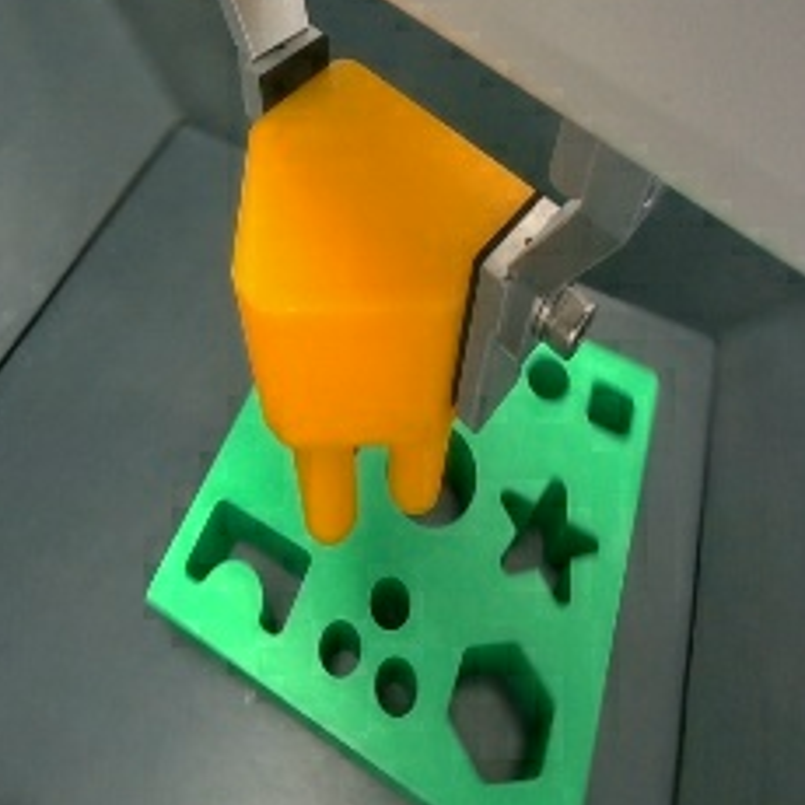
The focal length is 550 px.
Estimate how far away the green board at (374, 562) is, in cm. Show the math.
Real size: about 23.9 cm
Opposite edges: (181, 528), (619, 607)
Size in pixels = sqrt((619 - 181)^2 + (607 - 528)^2) = 445 px
Distance from the camera = focal length * real size / size in pixels = 550 * 23.9 / 445 = 29.5 cm
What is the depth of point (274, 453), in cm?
32.6
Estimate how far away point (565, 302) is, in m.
0.104
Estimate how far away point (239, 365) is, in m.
0.412
